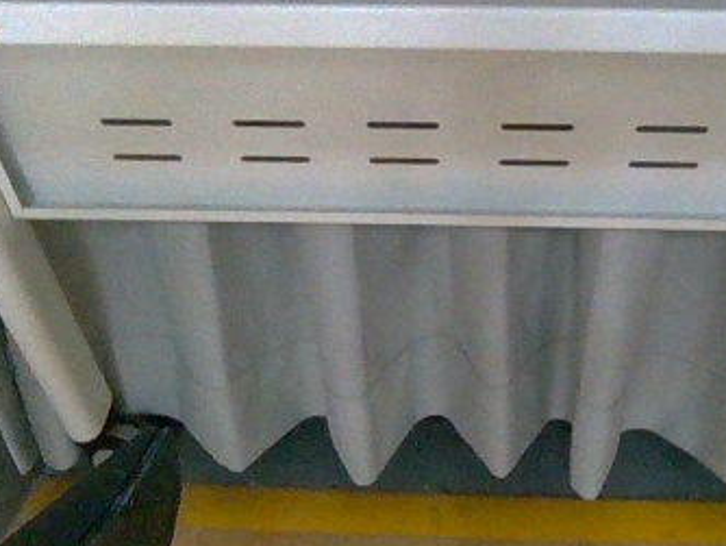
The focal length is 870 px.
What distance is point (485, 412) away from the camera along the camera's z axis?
79.5cm

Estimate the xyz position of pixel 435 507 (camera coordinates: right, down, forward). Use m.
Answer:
(0.071, 0.225, 0.837)

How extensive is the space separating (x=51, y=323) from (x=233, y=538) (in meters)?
0.28

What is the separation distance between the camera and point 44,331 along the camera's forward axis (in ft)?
2.20

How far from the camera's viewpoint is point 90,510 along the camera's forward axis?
85 millimetres

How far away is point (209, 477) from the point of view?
87.3cm

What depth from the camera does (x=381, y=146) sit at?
570mm

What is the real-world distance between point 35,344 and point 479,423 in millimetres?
388

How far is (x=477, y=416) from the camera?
2.649 feet

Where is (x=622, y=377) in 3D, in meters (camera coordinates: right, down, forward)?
(0.225, 0.090, 0.738)

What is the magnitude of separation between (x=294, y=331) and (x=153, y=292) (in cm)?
12.9

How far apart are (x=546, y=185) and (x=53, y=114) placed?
1.060 feet

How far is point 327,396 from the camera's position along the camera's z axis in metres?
0.79

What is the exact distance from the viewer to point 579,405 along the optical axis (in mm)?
765

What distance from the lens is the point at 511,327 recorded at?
743mm

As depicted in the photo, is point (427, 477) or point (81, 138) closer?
point (81, 138)

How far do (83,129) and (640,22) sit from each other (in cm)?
36.6

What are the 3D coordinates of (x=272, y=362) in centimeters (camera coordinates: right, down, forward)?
(-8.2, 8.3, 82.1)

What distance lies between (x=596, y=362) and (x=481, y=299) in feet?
0.37

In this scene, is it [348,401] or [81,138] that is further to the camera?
[348,401]

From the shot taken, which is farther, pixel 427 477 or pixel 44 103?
pixel 427 477
